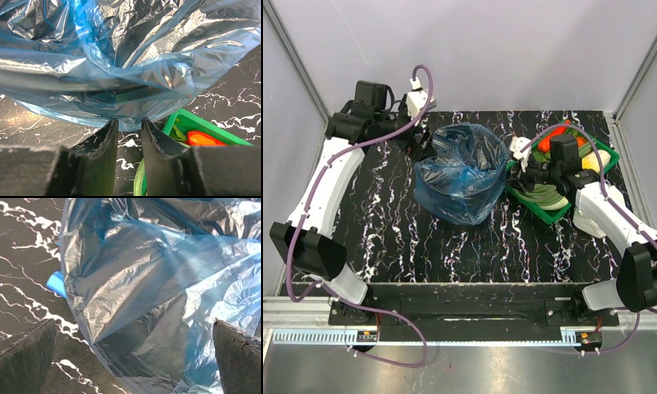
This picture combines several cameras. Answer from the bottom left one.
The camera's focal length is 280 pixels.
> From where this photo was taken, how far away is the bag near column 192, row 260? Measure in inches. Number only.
7.1
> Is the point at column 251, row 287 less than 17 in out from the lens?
Yes
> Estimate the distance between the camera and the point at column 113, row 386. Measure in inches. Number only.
17.0
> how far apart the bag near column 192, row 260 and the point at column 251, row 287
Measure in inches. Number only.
1.6
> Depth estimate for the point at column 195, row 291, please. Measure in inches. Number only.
6.6
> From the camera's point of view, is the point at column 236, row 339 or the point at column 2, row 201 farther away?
point at column 2, row 201
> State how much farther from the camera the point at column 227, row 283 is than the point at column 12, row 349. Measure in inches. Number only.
2.7
